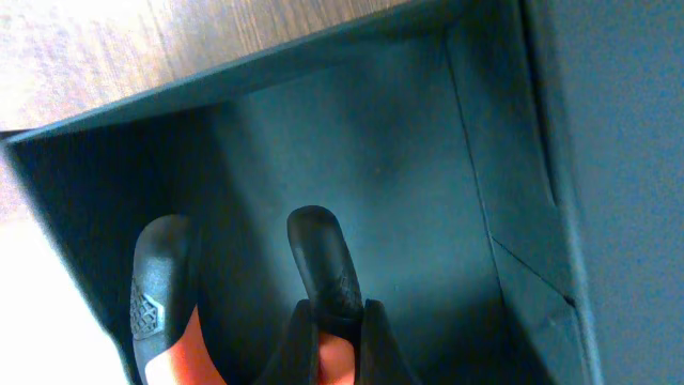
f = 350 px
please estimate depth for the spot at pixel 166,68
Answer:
19.1 centimeters.
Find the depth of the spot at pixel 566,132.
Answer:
11.2 centimeters.
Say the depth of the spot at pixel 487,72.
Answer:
14.0 centimeters.
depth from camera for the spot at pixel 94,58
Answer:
19.1 centimeters.
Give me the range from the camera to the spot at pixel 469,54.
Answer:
15.5 centimeters.
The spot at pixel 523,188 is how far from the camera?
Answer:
14.0 centimeters.
